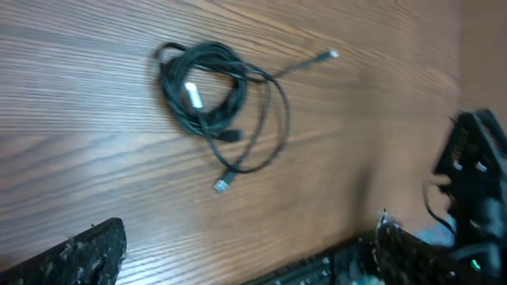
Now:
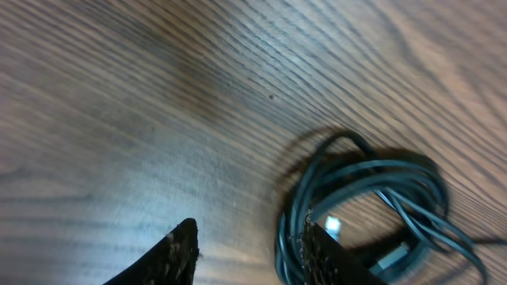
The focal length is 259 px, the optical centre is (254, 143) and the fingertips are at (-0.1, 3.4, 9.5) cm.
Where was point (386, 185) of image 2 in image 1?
[201, 59]
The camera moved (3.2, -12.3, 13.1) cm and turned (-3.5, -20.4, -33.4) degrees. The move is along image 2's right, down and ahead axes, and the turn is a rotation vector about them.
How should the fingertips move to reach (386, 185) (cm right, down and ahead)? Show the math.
In image 1: (201, 59)
Lens distortion: small
Without the rotation = (201, 59) rotated by (3.5, 20.4, 33.4) degrees = (352, 50)
Disparity in y = 50 - 185 = -135 px
Pixels from centre = 50 - 143 = -93 px
Depth = (focal length × move down - pixels from centre × move ahead) / disparity = (259 × (-12.3) - (-93) × 13.1) / (-135) = (-3185.7 - (-1218.3)) / (-135) = -1967.4 / (-135) = 14.6 cm
Right of the camera = (x - centre x) × depth / focal length = (386 - 254) × 14.6 / 259 = 7.4 cm
Down from the camera = (y - centre y) × depth / focal length = (185 - 143) × 14.6 / 259 = 2.4 cm
From the fingertips = (right, down, depth) - fingertips = (7.4, 2.4, 14.6) - (-0.1, 3.4, 9.5) = (7.5, -1.0, 5.1) cm
Would closing now pinch that exact spot? no
